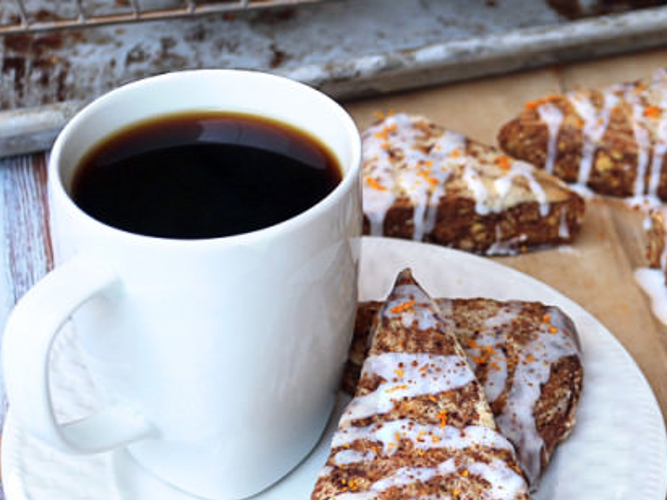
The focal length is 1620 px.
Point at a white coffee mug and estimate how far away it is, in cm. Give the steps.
Position in the image: (196, 306)
Endpoints: (154, 471), (254, 73)
Size in the image = sqrt((254 - 154)**2 + (471 - 73)**2) = 410 px
Real size ~ 11.2 cm
Distance from the camera = focal length * real size / size in the image = 1620 * 11.2 / 410 = 44.3 cm
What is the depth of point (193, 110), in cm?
47.0
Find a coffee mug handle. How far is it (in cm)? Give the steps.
Position in the image: (36, 361)
Endpoints: (46, 275), (80, 453)
Size in the image = sqrt((80 - 46)**2 + (453 - 275)**2) = 181 px
Real size ~ 4.6 cm
Distance from the camera = focal length * real size / size in the image = 1620 * 4.6 / 181 = 41.2 cm
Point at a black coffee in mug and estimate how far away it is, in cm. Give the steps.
Position in the image: (203, 177)
Endpoints: (73, 183), (339, 167)
Size in the image = sqrt((339 - 73)**2 + (183 - 167)**2) = 266 px
Real size ~ 7.4 cm
Distance from the camera = focal length * real size / size in the image = 1620 * 7.4 / 266 = 45.1 cm
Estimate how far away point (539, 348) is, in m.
0.518
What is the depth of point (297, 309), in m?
0.444
